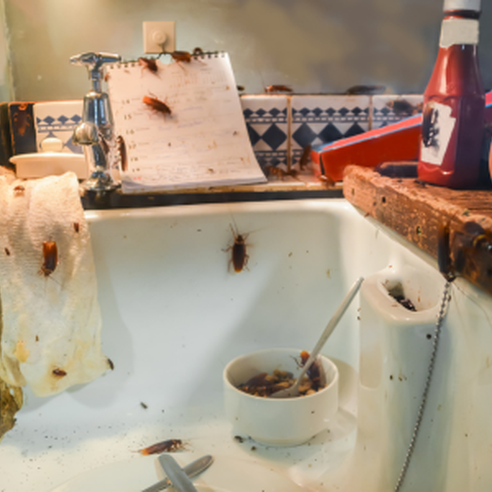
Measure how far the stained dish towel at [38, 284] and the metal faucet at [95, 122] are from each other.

approx. 19.9 cm

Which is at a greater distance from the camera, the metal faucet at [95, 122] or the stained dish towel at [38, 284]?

the metal faucet

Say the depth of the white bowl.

approx. 52.1 cm

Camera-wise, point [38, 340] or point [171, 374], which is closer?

point [38, 340]

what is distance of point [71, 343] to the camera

approx. 56.8 cm

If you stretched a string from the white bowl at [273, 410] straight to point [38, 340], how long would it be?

approx. 23.6 cm

